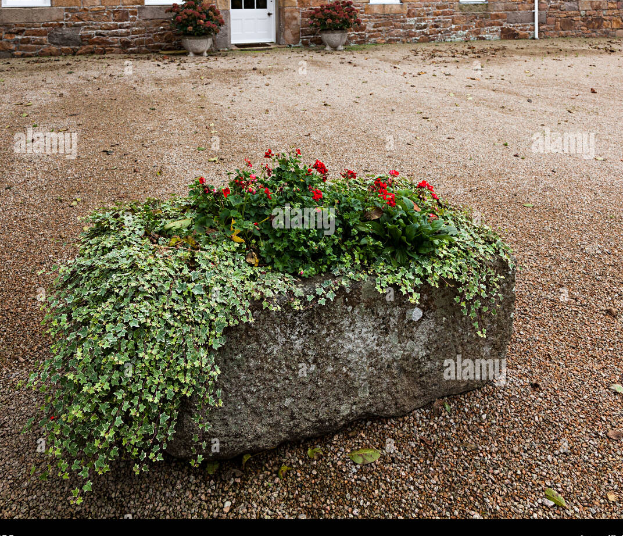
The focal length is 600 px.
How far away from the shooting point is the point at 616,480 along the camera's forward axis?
120 inches

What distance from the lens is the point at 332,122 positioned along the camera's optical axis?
8.72 m

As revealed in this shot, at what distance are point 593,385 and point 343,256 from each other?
1.79m

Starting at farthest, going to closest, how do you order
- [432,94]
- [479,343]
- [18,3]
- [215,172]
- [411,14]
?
[411,14] > [18,3] > [432,94] > [215,172] > [479,343]

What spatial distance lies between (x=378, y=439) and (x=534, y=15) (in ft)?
59.3

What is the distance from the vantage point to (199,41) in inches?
533

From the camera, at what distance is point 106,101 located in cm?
938

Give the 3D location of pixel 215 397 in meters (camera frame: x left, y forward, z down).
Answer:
(0.45, 2.84, 0.61)

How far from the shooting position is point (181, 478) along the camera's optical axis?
3.01m

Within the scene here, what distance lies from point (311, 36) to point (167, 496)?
564 inches

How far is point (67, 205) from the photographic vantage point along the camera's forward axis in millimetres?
5918

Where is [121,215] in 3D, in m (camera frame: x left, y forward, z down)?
(1.11, 3.51, -0.31)

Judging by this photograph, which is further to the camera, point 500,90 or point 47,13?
point 47,13

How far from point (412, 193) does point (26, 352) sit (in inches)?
103

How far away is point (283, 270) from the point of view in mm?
3038

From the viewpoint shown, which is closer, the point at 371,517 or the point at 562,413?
the point at 371,517

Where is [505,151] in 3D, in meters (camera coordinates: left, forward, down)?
(-2.47, 7.69, -1.49)

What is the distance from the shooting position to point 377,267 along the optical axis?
3.08m

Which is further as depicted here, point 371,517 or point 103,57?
point 103,57

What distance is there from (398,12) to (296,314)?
15338 millimetres

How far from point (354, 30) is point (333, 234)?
14046 millimetres

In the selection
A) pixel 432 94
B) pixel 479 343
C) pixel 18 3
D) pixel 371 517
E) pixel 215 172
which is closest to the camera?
pixel 371 517

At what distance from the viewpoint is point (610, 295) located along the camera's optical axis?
15.0ft
